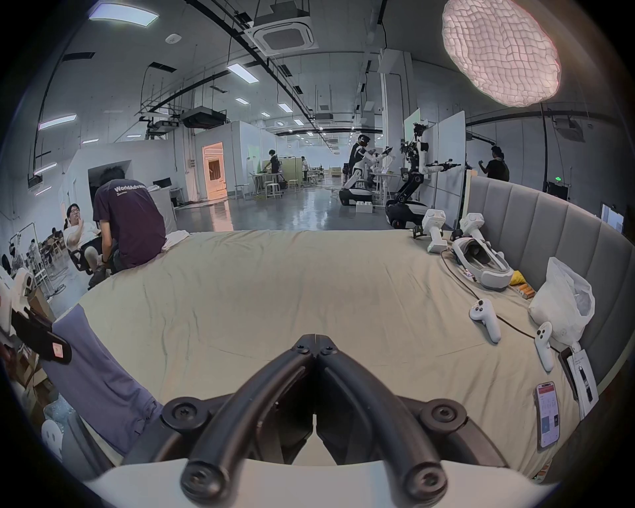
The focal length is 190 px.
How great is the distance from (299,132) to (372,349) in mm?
7616

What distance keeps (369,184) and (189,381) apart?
14.283 feet

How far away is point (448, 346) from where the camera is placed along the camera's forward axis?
30.8 cm

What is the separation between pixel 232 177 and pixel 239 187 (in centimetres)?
61.6

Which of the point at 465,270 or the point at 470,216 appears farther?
the point at 470,216

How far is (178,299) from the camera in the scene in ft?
1.537

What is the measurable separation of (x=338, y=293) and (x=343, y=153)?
691.5cm

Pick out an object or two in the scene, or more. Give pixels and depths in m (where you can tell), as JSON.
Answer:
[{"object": "headset", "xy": [481, 261], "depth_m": 0.578}, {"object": "white bag", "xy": [563, 302]}, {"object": "shirt", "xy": [90, 371]}, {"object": "phone", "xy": [546, 413]}]

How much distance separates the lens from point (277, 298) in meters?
0.491

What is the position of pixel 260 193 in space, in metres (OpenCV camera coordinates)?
(-1.954, -2.063, 6.029)

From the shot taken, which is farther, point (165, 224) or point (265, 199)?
point (265, 199)

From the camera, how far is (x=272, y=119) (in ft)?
20.256

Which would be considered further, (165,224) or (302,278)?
(165,224)

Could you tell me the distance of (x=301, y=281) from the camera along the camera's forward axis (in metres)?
0.565

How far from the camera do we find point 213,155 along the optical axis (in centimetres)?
608.9

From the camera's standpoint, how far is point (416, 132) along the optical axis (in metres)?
2.007

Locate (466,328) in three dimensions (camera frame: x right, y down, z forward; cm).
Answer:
(35.8, 18.0, 33.8)

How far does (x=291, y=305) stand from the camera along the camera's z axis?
18.40 inches
